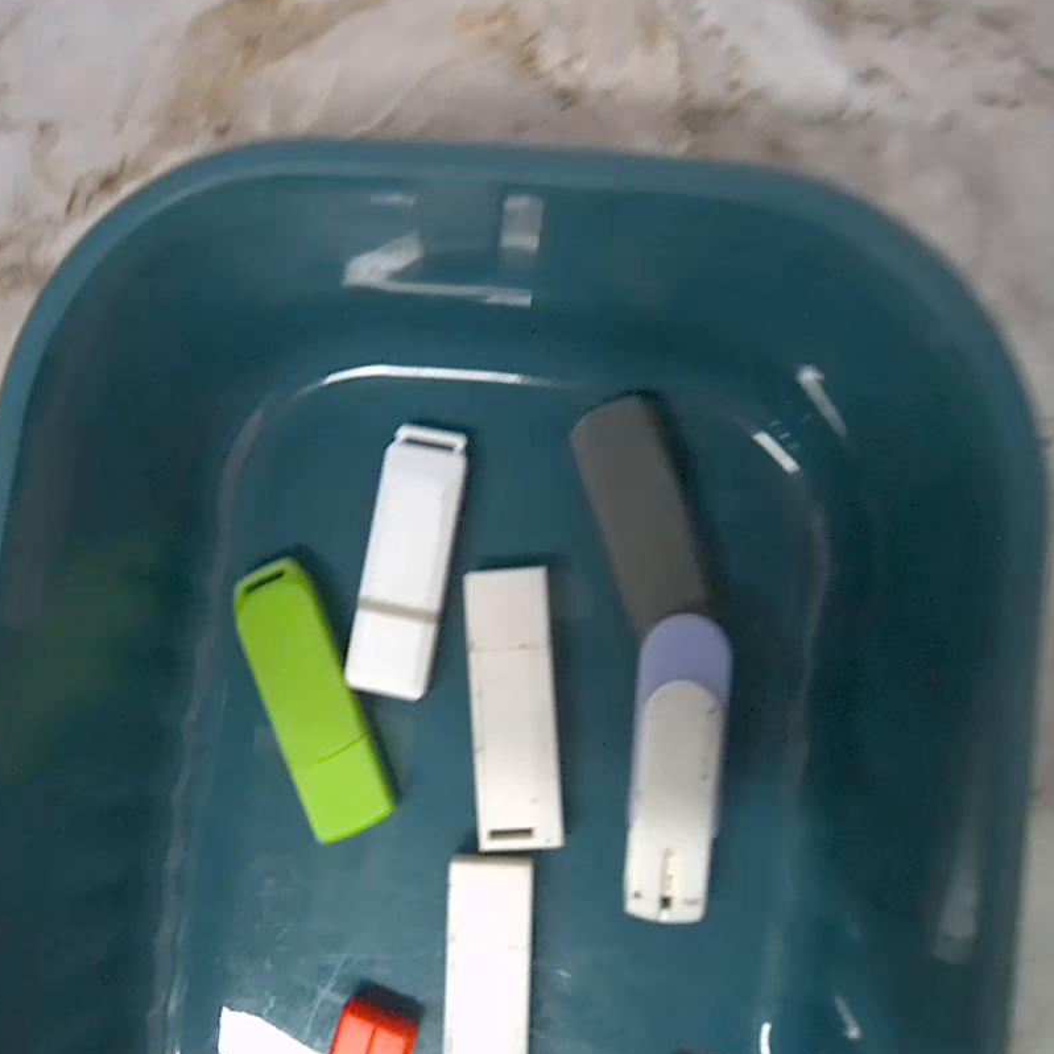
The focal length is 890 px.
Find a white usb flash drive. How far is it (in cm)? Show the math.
Position in the image: (429, 454)
Edges: (383, 694), (431, 429)
Size in the image = sqrt((431 - 383)^2 + (694 - 429)^2) = 269 px
Actual size: about 5.6 cm
Distance = focal length * actual size / size in the image = 890 * 5.6 / 269 = 18.5 cm
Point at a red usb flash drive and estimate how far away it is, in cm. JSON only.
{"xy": [376, 1037], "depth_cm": 19.0}
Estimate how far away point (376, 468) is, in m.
0.202
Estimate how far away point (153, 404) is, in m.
0.177
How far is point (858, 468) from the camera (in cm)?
17.4
